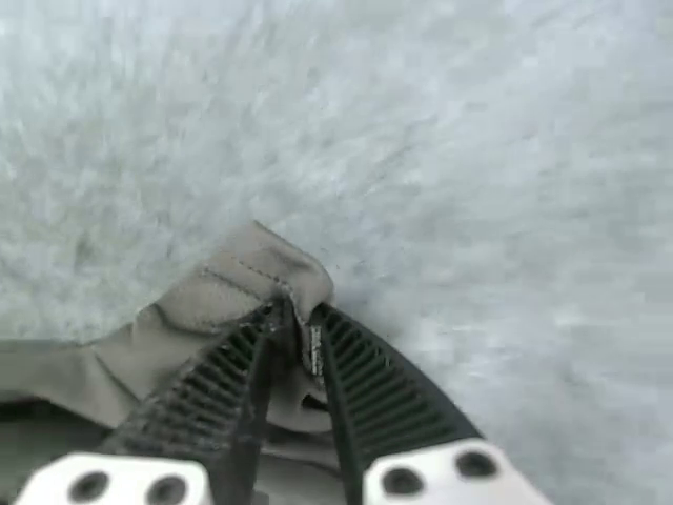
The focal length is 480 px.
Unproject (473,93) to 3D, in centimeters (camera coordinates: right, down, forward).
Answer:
(4.6, -4.9, 15.2)

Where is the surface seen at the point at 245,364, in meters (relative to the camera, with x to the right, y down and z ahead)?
(-0.019, 0.026, 0.106)

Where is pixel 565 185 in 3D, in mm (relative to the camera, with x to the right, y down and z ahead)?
(77, -20, 157)

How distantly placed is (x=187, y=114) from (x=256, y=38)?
0.109 feet

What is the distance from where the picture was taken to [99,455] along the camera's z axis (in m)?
0.08

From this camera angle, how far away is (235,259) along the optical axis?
0.494 feet

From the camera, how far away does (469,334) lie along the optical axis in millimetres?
169

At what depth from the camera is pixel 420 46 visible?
15.0cm

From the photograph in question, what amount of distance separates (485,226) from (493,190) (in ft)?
0.04

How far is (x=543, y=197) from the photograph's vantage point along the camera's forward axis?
15.8 cm

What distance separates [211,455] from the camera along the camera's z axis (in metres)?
0.08

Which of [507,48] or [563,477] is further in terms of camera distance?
[563,477]

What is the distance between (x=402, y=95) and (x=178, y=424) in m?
0.12

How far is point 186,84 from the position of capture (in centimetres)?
15.7

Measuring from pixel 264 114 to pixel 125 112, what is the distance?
0.153ft

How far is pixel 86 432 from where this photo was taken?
0.521ft

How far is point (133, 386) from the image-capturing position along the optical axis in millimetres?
156

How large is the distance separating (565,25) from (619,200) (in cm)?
5.8

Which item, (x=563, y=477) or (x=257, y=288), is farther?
(x=563, y=477)
